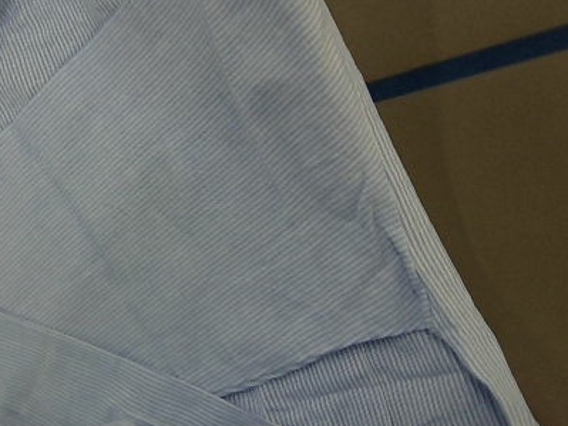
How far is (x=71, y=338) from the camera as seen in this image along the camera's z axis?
375mm

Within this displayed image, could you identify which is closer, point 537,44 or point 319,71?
point 537,44

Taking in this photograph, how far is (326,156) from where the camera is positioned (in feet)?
0.987

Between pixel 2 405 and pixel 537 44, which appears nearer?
pixel 537 44

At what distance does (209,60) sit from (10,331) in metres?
0.207

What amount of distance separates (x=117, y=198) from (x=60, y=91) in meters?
0.065

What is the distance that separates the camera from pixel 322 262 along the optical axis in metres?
0.308

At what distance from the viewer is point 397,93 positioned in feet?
0.963

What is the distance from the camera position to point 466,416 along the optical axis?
315 millimetres

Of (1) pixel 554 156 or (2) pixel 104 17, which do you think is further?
(2) pixel 104 17

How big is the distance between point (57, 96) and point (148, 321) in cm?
13.0

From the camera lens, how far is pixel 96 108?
13.17 inches

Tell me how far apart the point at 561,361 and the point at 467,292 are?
0.159 feet

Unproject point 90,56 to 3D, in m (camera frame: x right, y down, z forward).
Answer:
(-0.100, -0.080, 0.329)

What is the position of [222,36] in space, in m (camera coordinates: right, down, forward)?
(-0.029, -0.083, 0.304)

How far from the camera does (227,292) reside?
330 mm

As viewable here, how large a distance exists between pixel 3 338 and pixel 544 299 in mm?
298

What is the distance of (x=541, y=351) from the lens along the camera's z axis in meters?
0.302

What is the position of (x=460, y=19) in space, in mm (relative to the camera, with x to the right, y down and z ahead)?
(75, -82, 278)

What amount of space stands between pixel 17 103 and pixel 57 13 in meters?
0.055

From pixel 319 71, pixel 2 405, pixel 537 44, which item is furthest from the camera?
pixel 2 405

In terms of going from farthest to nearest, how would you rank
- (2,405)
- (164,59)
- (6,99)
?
(2,405) → (6,99) → (164,59)

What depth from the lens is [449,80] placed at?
11.26 inches
